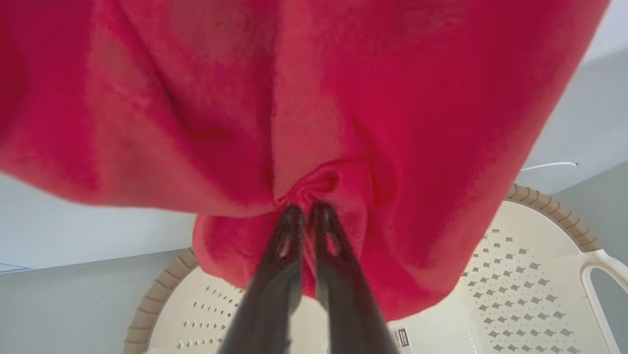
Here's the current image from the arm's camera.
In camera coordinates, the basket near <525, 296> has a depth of 21.9 cm.
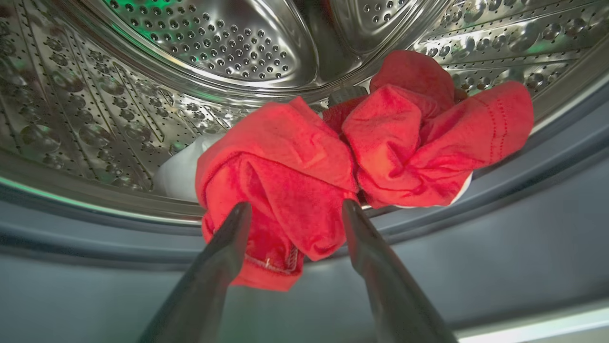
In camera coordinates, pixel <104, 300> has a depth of 13.2 cm.
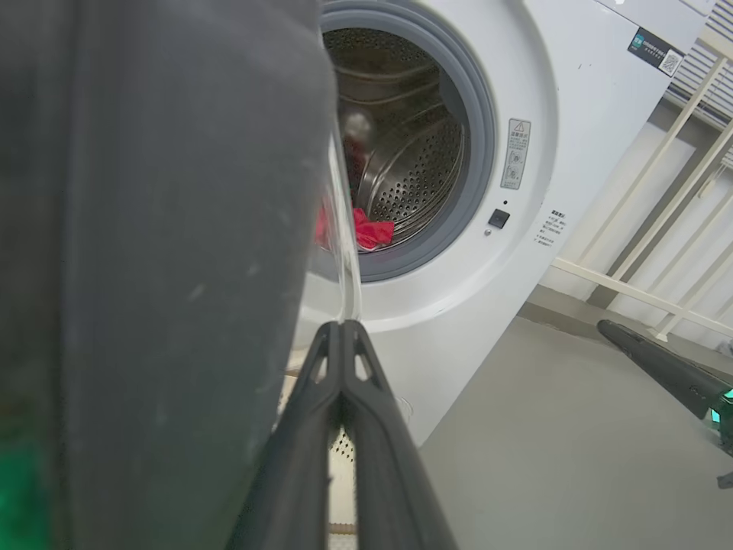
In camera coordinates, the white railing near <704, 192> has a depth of 113.2 cm.
